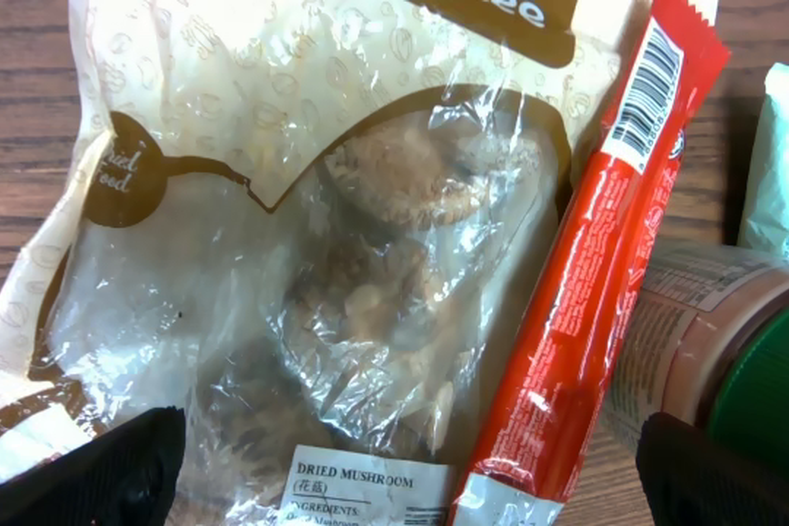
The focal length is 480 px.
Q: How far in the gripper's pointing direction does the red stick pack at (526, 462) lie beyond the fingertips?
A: around 1.3 centimeters
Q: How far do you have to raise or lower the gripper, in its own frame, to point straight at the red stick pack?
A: 2.2 centimeters down
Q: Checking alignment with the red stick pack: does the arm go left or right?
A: right
